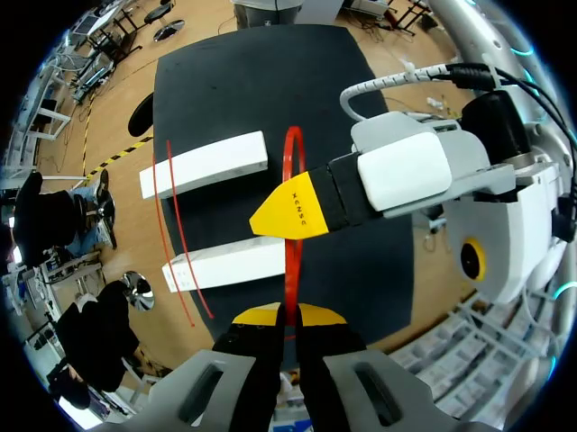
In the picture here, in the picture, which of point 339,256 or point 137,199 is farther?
point 137,199

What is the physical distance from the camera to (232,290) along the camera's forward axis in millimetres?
469

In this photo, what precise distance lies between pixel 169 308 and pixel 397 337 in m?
2.19

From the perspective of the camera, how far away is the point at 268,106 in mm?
425

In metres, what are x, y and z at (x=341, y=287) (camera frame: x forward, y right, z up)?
(0.507, 0.137, -0.184)

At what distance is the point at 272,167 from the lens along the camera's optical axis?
1.466 ft

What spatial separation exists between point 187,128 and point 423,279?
201.6 centimetres

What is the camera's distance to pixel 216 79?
0.39 m

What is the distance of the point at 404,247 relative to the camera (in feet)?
1.71

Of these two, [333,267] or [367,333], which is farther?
[367,333]

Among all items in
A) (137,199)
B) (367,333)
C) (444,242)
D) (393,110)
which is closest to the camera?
(367,333)

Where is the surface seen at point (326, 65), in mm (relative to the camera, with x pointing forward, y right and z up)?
(424, 102, 476)

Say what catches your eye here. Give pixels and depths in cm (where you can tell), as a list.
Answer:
- red tape [290,265]
- black table [271,72]: 41.0 cm

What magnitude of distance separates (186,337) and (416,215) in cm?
212.2

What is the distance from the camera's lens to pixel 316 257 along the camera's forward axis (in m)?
0.49

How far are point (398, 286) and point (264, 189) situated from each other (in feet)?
1.68

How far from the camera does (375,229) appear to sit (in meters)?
0.50

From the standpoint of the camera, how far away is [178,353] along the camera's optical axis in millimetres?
1270
